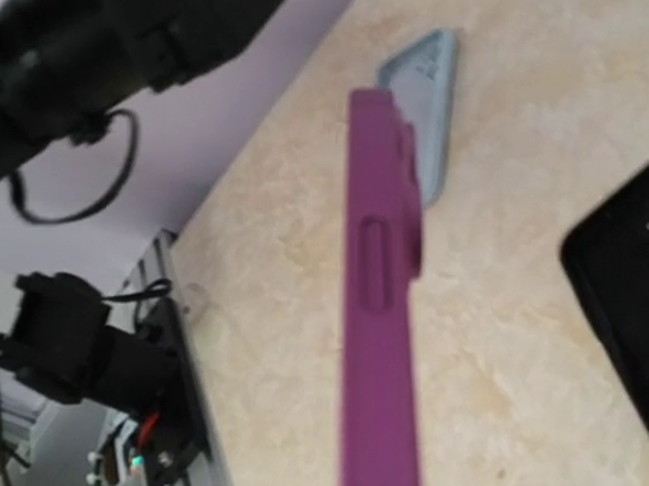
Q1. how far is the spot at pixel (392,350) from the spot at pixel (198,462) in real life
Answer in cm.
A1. About 50.6cm.

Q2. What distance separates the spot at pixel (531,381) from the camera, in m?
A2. About 0.356m.

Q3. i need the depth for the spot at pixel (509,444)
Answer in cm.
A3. About 34.8cm.

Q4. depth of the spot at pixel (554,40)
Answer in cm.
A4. About 45.4cm.

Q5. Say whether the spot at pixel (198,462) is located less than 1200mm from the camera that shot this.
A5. Yes.

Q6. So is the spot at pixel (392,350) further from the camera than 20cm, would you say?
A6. No.

